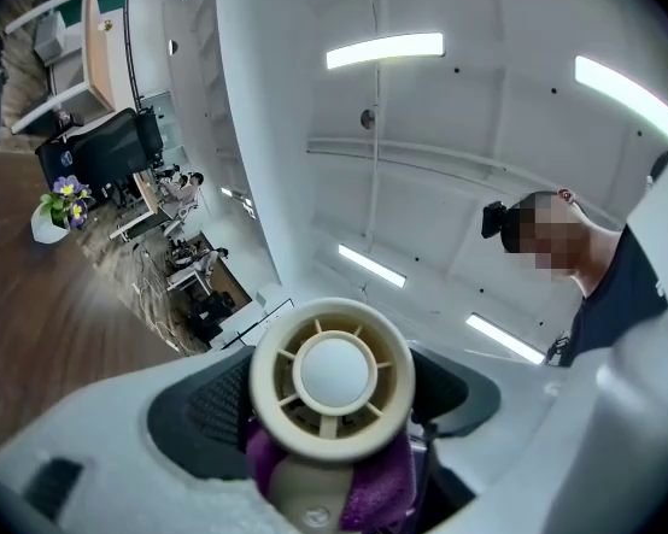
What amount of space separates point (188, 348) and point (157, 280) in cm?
150.7

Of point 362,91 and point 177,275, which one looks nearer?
point 362,91

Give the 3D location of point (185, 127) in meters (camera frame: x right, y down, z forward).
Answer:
(-4.693, -4.405, 3.786)

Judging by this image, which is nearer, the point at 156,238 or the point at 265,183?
the point at 265,183

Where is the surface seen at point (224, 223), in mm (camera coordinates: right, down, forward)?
(-3883, -1527, 5750)

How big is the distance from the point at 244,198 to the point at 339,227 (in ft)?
11.230

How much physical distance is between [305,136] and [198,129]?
4612mm

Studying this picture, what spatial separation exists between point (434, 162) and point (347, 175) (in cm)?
144.2

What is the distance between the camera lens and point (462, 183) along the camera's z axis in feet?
5.878

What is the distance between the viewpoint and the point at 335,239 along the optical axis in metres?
3.613

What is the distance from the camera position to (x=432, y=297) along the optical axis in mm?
2912

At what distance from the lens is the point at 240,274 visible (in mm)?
4627

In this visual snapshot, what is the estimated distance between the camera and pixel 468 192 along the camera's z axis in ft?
5.898

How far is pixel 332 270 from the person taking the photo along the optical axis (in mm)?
4206

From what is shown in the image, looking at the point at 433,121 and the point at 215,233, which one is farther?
the point at 215,233

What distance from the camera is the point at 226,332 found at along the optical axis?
3421mm

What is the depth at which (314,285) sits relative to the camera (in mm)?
4398
